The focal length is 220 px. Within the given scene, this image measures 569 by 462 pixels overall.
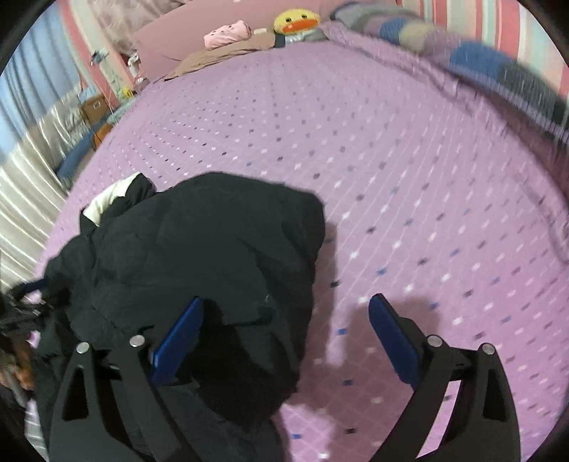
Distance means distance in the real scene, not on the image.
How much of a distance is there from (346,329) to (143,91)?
5.679 feet

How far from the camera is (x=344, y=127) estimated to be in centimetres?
34.7

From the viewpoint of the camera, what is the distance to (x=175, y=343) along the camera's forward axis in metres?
0.080

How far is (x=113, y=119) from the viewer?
1.265 meters

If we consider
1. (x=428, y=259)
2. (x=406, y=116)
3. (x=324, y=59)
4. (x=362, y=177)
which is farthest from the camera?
(x=324, y=59)

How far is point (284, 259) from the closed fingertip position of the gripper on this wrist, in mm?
35

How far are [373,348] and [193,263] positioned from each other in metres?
0.171

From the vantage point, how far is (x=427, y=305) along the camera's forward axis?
179 mm

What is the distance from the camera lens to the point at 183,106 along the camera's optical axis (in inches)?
23.63

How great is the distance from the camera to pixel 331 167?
11.81 inches

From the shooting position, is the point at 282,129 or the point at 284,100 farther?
the point at 284,100

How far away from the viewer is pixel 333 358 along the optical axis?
0.178m

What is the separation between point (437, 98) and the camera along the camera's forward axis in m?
0.357

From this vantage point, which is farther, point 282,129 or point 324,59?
point 324,59

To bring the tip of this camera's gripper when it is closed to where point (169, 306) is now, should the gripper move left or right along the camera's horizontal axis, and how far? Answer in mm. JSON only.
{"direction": "left", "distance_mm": 74}

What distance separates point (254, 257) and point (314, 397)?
14.2cm

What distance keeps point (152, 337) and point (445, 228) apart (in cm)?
29.2

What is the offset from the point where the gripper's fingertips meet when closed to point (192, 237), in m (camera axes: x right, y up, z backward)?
(-0.066, 0.036, -0.023)

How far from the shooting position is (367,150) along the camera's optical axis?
304 millimetres

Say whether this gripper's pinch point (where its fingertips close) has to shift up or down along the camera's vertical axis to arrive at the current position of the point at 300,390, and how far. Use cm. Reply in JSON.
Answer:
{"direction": "down", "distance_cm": 10.4}

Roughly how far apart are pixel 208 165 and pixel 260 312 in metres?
0.320

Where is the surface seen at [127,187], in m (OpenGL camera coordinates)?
(-0.294, 0.095, -0.337)

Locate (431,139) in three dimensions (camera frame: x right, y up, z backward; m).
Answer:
(0.259, 0.170, -0.293)

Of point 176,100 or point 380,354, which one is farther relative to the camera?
point 176,100

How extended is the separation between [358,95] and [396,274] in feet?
1.372

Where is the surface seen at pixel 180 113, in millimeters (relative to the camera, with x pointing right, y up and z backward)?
(-323, 390, -568)

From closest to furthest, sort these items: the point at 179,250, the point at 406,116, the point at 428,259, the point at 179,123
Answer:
the point at 179,250
the point at 428,259
the point at 406,116
the point at 179,123
